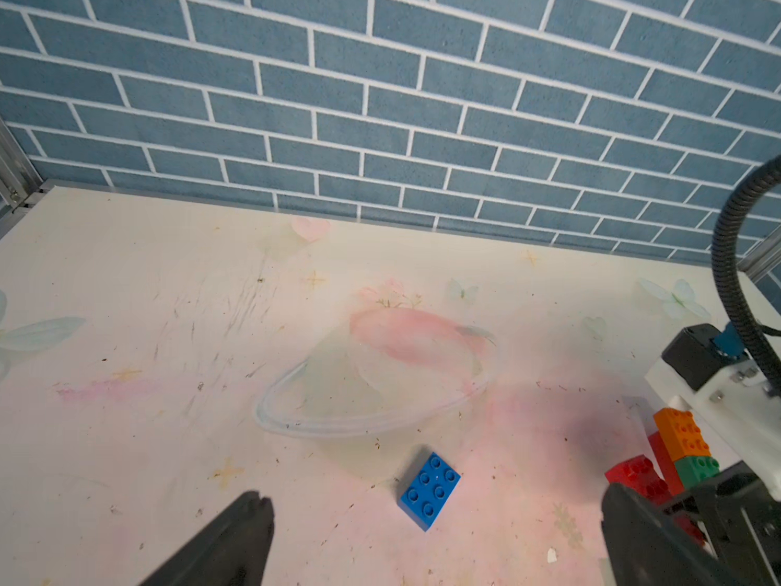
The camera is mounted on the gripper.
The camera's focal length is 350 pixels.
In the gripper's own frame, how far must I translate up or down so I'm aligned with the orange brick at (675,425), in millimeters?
Down 192mm.
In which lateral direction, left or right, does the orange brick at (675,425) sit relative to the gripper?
Right.
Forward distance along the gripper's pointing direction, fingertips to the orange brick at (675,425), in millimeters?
207mm.
